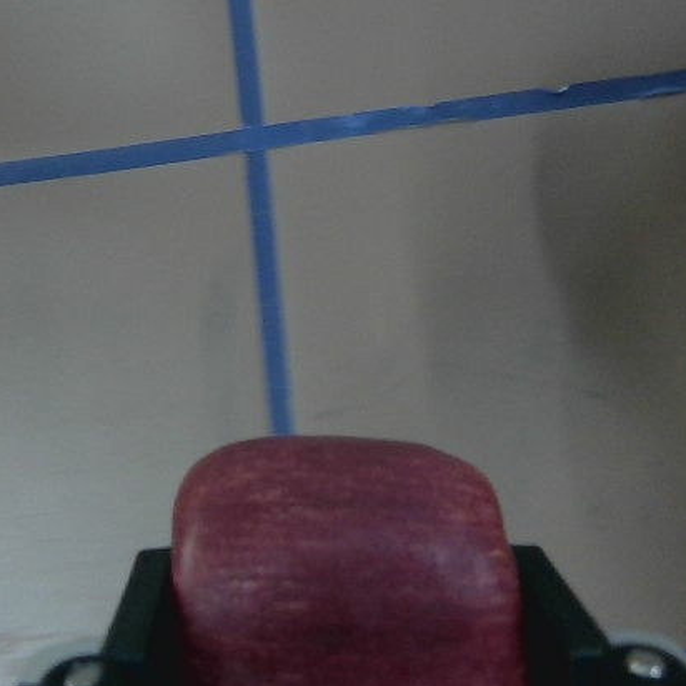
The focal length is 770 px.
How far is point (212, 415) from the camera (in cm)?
32.4
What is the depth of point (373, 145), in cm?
32.2
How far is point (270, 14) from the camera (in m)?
0.324
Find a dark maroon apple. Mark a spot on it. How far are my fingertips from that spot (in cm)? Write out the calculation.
Where the fingertips would meet: at (338, 590), depth: about 16.0 cm
Dark maroon apple: at (345, 568), depth: about 13.2 cm
Ahead = object depth - fingertip depth = 13.2 - 16.0 = -2.8 cm
Right of the fingertips: about -0.1 cm
Down from the fingertips: about -1.4 cm
Distance = sqrt(ahead^2 + right^2 + down^2) = sqrt((-2.8)^2 + (-0.1)^2 + (-1.4)^2) = 3.1 cm
